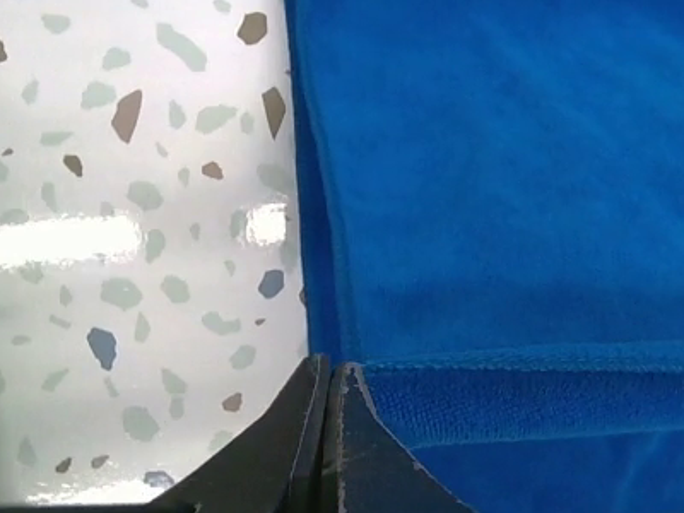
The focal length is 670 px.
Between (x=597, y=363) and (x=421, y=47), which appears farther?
(x=421, y=47)

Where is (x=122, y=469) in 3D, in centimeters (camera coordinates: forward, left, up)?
(33.2, 10.8, -10.5)

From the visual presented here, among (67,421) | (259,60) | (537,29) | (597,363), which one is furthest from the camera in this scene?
(537,29)

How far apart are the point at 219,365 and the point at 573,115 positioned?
23.0 centimetres

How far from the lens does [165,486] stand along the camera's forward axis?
33.5 centimetres

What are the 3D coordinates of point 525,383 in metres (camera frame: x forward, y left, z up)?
(0.197, -0.055, -0.038)

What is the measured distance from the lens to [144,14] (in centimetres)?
34.5

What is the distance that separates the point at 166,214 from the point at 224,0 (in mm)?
117

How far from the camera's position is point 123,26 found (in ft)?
1.125

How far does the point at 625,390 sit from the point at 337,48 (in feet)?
0.763

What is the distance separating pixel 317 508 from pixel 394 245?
0.259 meters

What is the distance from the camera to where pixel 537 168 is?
344 mm

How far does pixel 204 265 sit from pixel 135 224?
3.9cm

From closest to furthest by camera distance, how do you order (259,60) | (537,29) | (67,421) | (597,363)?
1. (597,363)
2. (67,421)
3. (259,60)
4. (537,29)

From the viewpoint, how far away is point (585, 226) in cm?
33.2

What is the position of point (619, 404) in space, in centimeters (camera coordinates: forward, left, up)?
(21.4, -9.1, -4.8)

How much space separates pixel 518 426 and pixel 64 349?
0.230 meters

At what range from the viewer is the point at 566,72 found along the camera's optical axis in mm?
369

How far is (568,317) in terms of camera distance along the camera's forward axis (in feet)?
1.018

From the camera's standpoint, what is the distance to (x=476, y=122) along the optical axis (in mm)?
353

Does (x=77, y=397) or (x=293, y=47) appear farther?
(x=293, y=47)

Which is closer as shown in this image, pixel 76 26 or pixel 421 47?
pixel 76 26

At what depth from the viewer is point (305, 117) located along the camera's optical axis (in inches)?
13.97
